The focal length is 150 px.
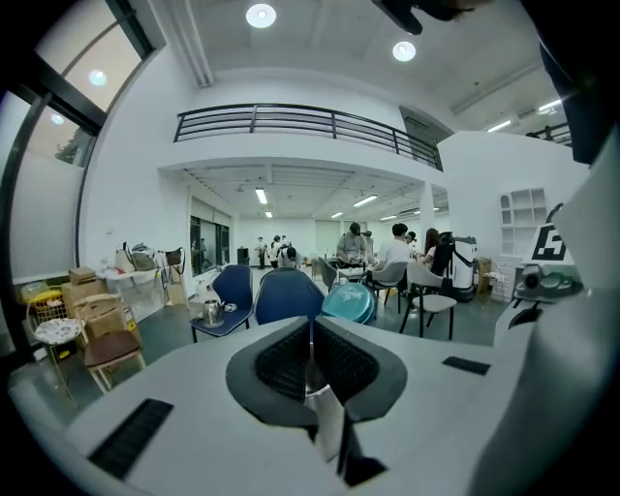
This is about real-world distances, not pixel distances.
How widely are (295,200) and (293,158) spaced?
296.7 cm

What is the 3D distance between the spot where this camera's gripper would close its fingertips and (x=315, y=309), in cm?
96.9

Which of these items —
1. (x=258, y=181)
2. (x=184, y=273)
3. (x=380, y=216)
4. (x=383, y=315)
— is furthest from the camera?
(x=380, y=216)

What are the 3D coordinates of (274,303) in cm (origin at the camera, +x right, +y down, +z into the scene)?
(-22.8, 36.8, 87.4)

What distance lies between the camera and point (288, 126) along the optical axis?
252.0cm

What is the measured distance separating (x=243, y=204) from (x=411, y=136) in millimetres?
6552

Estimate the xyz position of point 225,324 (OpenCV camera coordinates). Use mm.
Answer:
(-674, 621, 977)

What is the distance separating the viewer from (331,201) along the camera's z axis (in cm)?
549.4

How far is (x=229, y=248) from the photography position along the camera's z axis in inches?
245.57

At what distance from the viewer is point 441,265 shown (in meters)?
1.774

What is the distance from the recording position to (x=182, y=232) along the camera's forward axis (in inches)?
116.69

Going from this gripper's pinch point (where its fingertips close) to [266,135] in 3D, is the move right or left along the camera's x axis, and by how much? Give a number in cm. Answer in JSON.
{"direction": "left", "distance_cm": 80.7}

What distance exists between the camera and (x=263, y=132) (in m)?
2.457

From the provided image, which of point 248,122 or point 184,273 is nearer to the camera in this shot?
point 248,122

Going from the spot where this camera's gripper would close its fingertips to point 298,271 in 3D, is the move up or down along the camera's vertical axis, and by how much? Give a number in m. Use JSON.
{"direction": "down", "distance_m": 0.143}

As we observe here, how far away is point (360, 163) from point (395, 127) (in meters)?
2.417

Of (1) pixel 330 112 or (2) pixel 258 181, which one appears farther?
(2) pixel 258 181

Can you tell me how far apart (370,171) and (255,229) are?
16.465 ft

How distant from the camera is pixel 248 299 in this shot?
1272mm

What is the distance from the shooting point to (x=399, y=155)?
277.3 centimetres

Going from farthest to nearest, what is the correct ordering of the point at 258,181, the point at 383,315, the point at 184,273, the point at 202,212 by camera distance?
the point at 202,212, the point at 258,181, the point at 184,273, the point at 383,315

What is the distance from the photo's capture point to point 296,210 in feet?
19.200

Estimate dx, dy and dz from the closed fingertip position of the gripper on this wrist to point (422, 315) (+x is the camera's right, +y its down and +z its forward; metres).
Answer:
(1.101, 0.637, 1.044)

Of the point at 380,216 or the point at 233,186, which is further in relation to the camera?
the point at 380,216

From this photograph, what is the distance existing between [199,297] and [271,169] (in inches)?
141.76

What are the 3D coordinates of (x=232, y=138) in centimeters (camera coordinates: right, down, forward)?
(-142.2, -197.8, 213.2)

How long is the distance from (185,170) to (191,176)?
13.55 inches
